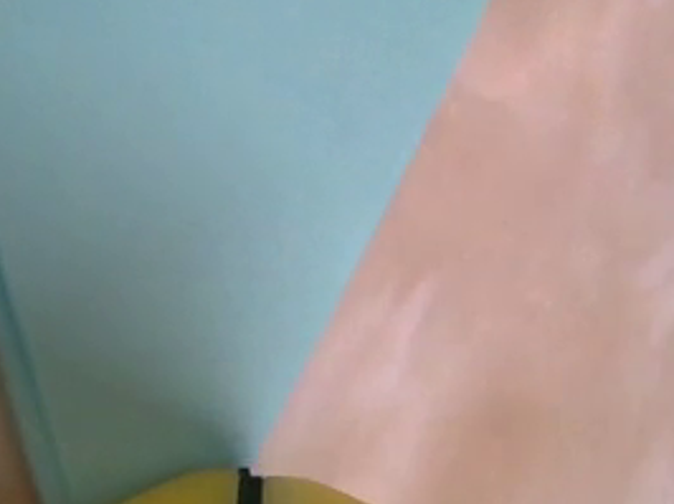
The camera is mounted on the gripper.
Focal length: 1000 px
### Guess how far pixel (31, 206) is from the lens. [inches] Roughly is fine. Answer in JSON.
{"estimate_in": 3}

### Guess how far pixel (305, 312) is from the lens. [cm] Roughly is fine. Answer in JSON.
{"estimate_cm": 10}

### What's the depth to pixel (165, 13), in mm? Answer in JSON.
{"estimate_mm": 78}

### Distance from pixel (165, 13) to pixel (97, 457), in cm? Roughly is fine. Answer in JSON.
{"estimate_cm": 4}

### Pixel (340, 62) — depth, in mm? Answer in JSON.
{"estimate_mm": 91}

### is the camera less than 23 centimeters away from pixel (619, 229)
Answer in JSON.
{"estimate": true}

